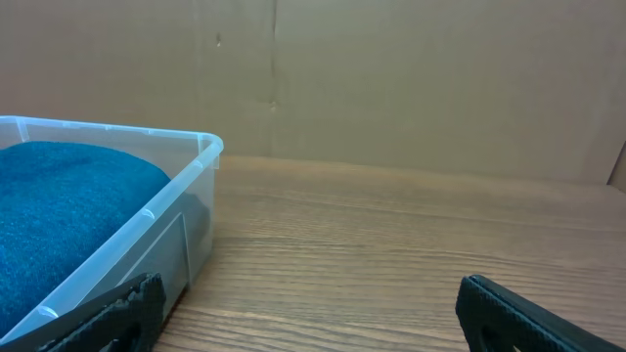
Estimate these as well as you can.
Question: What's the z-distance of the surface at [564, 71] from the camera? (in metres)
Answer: Roughly 0.560 metres.

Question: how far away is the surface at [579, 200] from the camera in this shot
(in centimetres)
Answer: 55.3 centimetres.

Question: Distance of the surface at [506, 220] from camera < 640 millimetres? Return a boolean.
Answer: true

